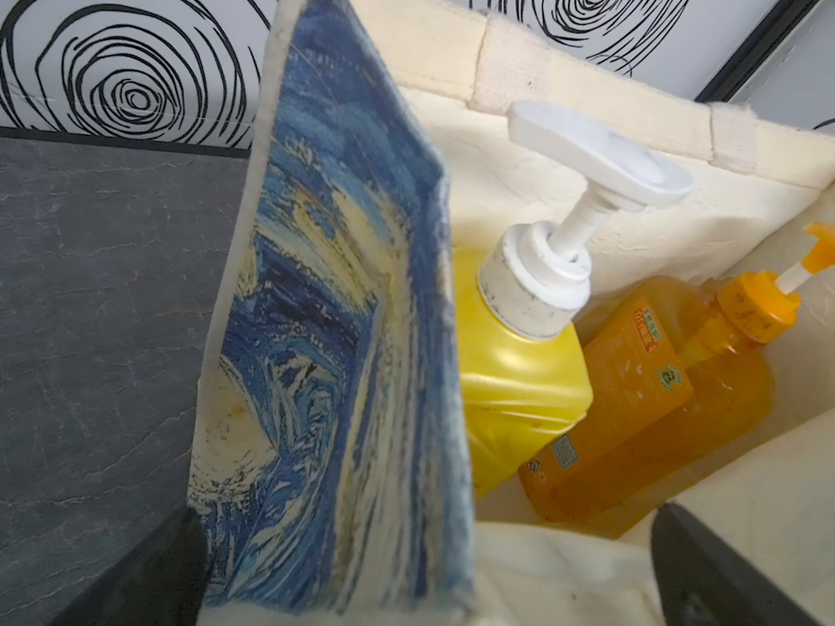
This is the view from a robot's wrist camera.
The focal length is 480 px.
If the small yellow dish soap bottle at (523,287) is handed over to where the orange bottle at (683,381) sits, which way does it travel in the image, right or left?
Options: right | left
right
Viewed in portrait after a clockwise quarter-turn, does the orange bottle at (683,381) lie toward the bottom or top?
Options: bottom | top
bottom
